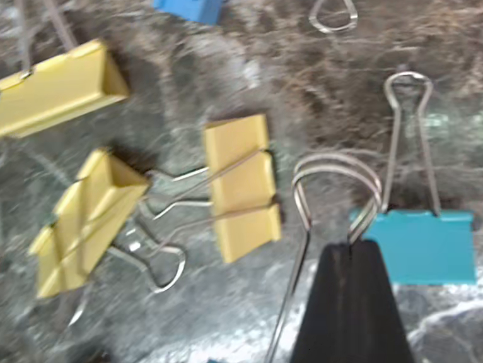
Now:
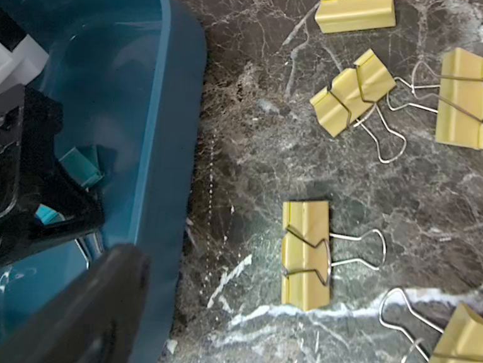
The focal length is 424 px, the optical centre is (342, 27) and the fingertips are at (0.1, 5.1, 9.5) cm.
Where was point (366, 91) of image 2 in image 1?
[104, 217]
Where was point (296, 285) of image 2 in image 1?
out of view
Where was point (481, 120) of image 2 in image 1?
[267, 204]
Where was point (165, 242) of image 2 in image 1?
out of view
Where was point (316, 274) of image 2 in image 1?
out of view
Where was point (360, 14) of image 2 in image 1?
[58, 110]
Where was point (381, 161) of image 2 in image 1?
[157, 290]
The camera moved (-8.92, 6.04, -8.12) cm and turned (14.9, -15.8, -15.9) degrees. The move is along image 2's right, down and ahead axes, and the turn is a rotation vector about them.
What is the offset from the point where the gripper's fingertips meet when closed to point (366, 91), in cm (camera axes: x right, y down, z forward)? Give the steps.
Match in image 1: (104, 217)
Lens distortion: small
With the camera's turn undone = (104, 217) rotated by (-14.9, 15.8, 15.9) degrees = (163, 270)
Parallax in x = 163 - 366 = -203 px
Pixels from centre = 163 - 342 = -179 px
Depth = (focal length * move right - pixels from centre * move ahead) / parallax = (424 * (-8.92) - (-179) * (-8.12)) / (-203) = (-3782.08 - 1453.48) / (-203) = -5235.56 / (-203) = 25.8 cm
Right of the camera ~ 1.5 cm
Down from the camera ~ 3.6 cm
Offset = (right, down, depth) - fingertips = (1.5, 3.6, 25.8) - (0.1, 5.1, 9.5) = (1.4, -1.5, 16.3) cm
Would the fingertips close on that exact spot? no
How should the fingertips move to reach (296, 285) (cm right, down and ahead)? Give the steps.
Match in image 1: out of view, so can't triangulate
Depth by eye ~ 23.5 cm
Right of the camera ~ -2.5 cm
Down from the camera ~ 13.3 cm
Offset = (right, down, depth) - fingertips = (-2.5, 13.3, 23.5) - (0.1, 5.1, 9.5) = (-2.6, 8.2, 14.0) cm
Would the fingertips close on that exact spot? no
